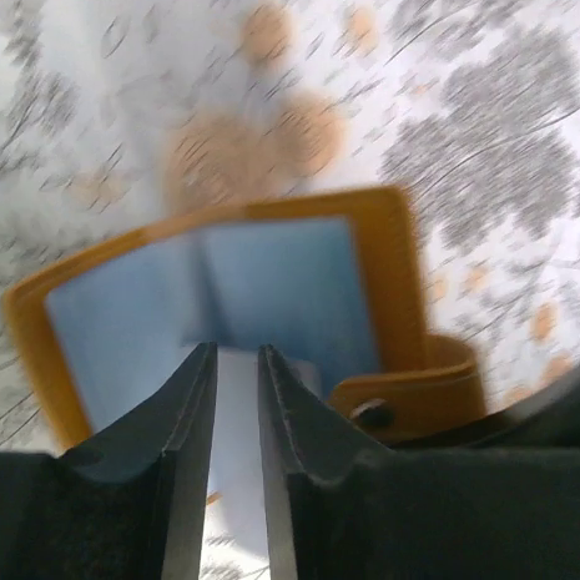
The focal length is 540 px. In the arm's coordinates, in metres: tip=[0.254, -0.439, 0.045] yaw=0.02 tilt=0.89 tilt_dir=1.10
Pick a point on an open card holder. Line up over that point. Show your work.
Open card holder: pixel (126, 304)
Spot straight below the gripper: (196, 336)
Offset right in the picture ≈ -0.023 m
Offset up in the picture ≈ 0.011 m
Picture right, in the arm's axes = (cos(yaw), sin(yaw)) = (cos(0.02), sin(0.02)) = (1.000, 0.020)
Picture up, in the arm's axes = (-sin(yaw), cos(yaw)) = (-0.020, 1.000)
Move = offset right · picture right + offset up · picture up = -0.023 · (1.000, 0.020) + 0.011 · (-0.020, 1.000) = (-0.023, 0.011) m
Goal = tip + move = (0.254, -0.439) + (-0.023, 0.011) = (0.231, -0.428) m
Distance to move = √((-0.023)² + 0.011²) = 0.025 m
Lined up before the move (within 0.02 m)? 0.025 ≥ 0.02, so no
